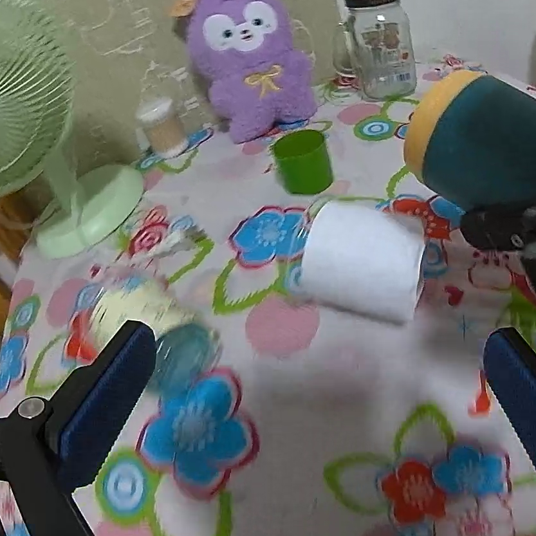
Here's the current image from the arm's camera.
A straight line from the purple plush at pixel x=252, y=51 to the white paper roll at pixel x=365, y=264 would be 33 centimetres long.
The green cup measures 5 centimetres across.
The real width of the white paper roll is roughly 7 centimetres.
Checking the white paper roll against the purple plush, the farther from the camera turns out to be the purple plush.
